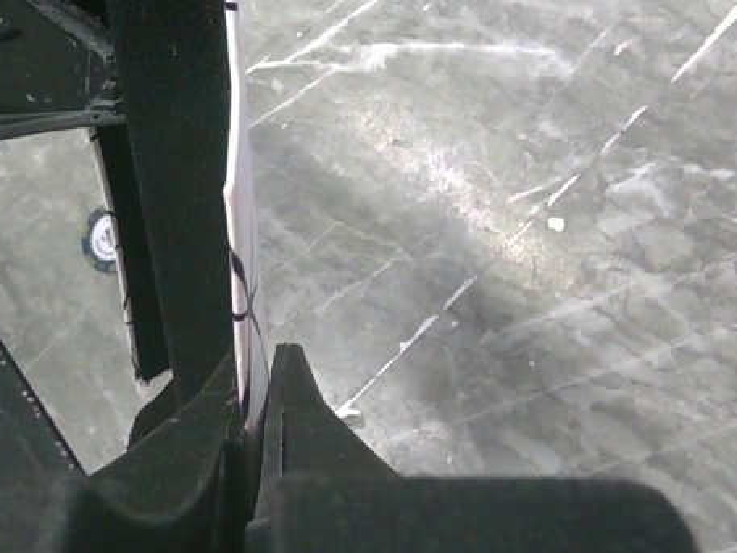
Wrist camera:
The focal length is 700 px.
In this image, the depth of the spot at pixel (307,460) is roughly 0.083 metres.
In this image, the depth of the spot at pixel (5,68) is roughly 0.151 metres.
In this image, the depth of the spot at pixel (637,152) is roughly 0.306 metres.
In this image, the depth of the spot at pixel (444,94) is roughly 0.335 metres.
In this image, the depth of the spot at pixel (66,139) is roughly 0.399 metres.
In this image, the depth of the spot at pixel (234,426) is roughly 0.095 metres.
